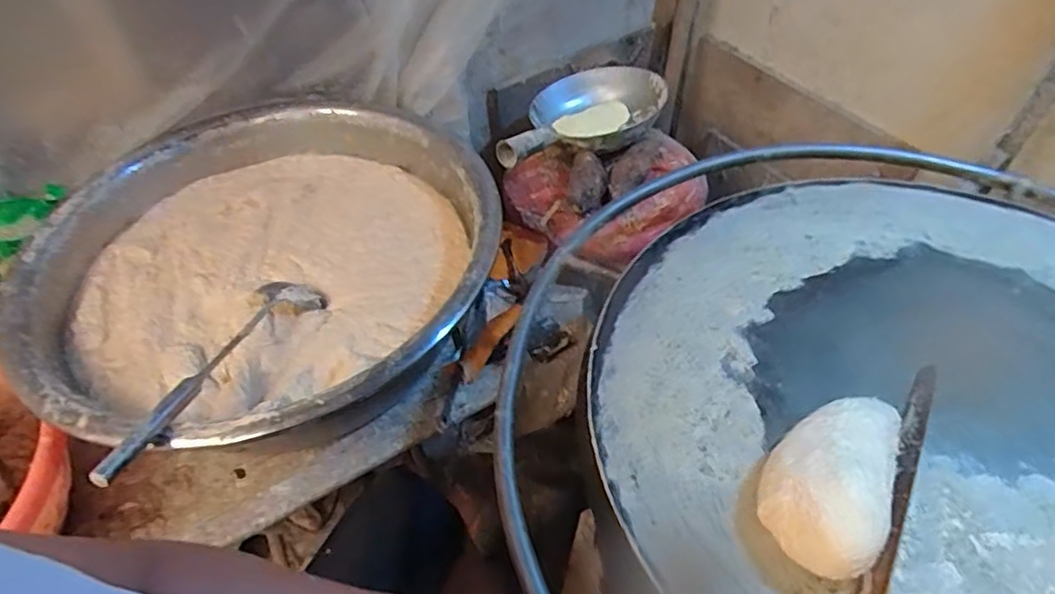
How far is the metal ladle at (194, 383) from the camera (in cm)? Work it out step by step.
Opposite edges: (88, 476), (318, 289)
Actual size ≈ 32.3 cm
Apparent size = √((318 - 88)² + (476 - 289)²) = 296 px
Focal length ≈ 640 px
Depth = focal length × actual size / apparent size = 640 × 32.3 / 296 = 69.8 cm
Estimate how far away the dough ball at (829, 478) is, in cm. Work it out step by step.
Opposite edges: (836, 399), (836, 580)
Actual size ≈ 14.1 cm
Apparent size = 580 - 399 = 181 px
Depth = focal length × actual size / apparent size = 640 × 14.1 / 181 = 49.9 cm
